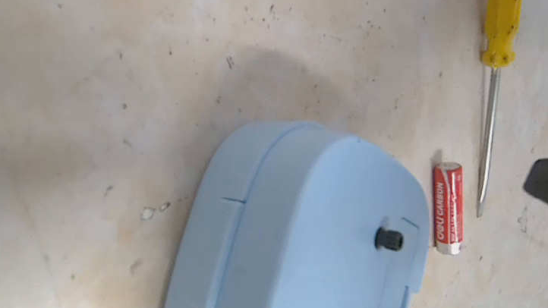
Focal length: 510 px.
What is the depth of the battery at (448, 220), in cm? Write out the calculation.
Actual size ≈ 5.0 cm
Opposite edges: (447, 161), (449, 253)
Size in the image = √((449 - 447)² + (253 - 161)²) = 92 px
Depth = focal length · actual size / size in the image = 510 · 5.0 / 92 = 27.7 cm
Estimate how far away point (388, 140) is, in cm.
23.6
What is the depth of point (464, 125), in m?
0.300
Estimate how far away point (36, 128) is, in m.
0.117
